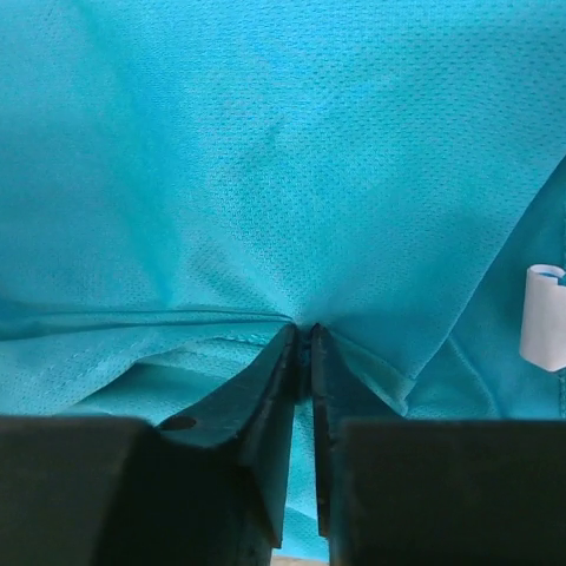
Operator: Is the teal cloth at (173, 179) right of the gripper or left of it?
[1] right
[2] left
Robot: 2
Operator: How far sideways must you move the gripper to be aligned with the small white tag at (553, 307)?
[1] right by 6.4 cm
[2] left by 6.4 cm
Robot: 1
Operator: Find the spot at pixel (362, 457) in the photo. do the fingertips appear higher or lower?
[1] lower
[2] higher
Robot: 2
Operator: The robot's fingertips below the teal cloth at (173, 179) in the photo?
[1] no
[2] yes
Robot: 2
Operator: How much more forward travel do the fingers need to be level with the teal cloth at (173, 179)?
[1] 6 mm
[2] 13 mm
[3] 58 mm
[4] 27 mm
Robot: 4
